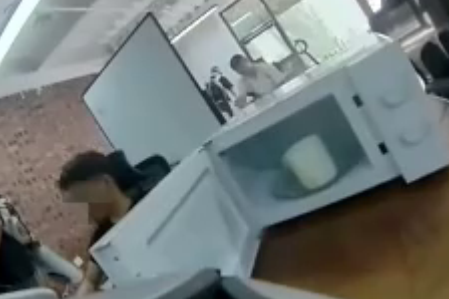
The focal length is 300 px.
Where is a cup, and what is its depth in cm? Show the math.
Position in the image: (307, 169)
Edge pixels: (296, 143), (324, 185)
Span in the image = sqrt((324 - 296)^2 + (185 - 143)^2) = 50 px
Actual span ≈ 10.7 cm
Distance = focal length * actual span / span in the image = 300 * 10.7 / 50 = 64.2 cm
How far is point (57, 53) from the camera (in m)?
3.841
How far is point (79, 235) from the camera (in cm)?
320.8
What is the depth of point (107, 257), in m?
0.338
